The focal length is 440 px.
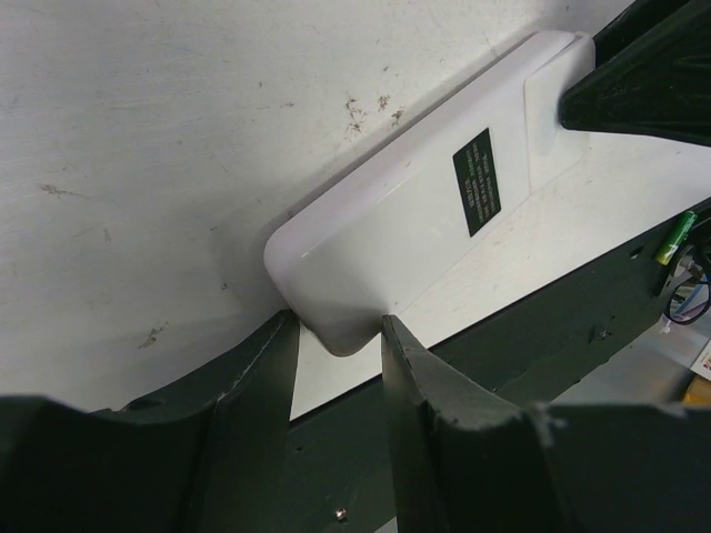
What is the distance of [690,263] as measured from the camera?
0.373 metres

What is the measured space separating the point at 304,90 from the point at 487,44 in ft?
0.229

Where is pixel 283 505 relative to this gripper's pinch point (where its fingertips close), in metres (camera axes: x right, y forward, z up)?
(-0.027, 0.052, -0.092)

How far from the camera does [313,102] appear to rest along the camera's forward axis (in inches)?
4.71

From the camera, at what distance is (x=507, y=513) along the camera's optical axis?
0.036 meters

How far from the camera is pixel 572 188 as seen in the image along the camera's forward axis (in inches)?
8.65

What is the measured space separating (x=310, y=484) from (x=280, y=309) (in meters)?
0.106

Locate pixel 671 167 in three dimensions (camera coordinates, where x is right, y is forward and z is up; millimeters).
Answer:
(206, 279, 68)

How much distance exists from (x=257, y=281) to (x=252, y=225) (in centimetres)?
1.9

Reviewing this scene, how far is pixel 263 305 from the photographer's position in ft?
0.468

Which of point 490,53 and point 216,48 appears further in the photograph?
point 490,53

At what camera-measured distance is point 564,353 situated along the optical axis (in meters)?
0.323

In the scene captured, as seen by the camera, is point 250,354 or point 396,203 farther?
point 396,203

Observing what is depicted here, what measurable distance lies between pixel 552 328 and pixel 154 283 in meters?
0.255

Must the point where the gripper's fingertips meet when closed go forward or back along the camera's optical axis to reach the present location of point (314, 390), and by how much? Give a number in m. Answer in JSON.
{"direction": "forward", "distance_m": 0.029}

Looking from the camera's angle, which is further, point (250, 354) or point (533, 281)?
point (533, 281)

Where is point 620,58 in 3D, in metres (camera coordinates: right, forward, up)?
(0.081, 0.131, 0.065)

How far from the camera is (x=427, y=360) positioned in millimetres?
100

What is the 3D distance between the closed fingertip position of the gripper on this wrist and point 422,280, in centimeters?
3.2

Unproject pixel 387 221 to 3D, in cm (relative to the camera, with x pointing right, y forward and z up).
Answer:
(1.0, 12.9, 1.5)

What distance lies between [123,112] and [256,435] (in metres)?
0.075

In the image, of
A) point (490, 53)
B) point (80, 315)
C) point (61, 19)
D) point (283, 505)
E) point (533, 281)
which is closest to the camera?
point (61, 19)

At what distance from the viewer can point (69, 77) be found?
3.43 inches

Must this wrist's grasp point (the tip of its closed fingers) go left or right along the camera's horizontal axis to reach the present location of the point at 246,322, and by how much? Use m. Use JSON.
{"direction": "left", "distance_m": 0.030}

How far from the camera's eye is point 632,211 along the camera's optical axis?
27.6 centimetres

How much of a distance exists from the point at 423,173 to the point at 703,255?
37.4cm

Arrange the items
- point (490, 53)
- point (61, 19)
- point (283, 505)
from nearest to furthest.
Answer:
point (61, 19) < point (490, 53) < point (283, 505)
